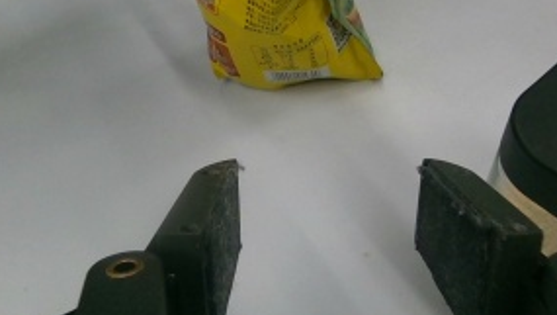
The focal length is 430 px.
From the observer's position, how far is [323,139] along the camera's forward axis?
216 mm

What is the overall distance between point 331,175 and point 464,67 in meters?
0.097

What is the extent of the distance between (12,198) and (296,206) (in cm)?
15.7

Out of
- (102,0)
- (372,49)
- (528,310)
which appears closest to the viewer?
(528,310)

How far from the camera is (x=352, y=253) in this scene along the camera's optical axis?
177 mm

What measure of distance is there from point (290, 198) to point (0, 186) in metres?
0.166

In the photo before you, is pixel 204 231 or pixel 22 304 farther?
pixel 22 304

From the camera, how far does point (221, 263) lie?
0.086m

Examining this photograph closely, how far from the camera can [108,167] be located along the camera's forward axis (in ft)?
0.769

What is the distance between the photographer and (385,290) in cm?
16.5

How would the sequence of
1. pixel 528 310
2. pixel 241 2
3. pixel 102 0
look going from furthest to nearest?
pixel 102 0, pixel 241 2, pixel 528 310

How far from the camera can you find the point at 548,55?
8.59 inches

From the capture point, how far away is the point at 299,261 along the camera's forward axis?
0.180 meters

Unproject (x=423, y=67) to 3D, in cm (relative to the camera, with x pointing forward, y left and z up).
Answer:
(23.2, -8.0, 4.9)

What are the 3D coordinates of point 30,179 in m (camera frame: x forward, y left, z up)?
(0.242, 0.138, -0.012)

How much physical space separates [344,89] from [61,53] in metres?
0.204

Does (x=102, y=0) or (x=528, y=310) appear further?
(x=102, y=0)

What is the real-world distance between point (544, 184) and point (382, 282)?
8.6 cm

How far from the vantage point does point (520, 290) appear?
71 mm

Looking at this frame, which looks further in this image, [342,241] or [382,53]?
[382,53]

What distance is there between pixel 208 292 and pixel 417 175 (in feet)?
0.462

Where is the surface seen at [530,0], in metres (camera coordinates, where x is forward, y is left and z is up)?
(0.246, -0.149, 0.092)

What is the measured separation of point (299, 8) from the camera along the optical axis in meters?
0.183
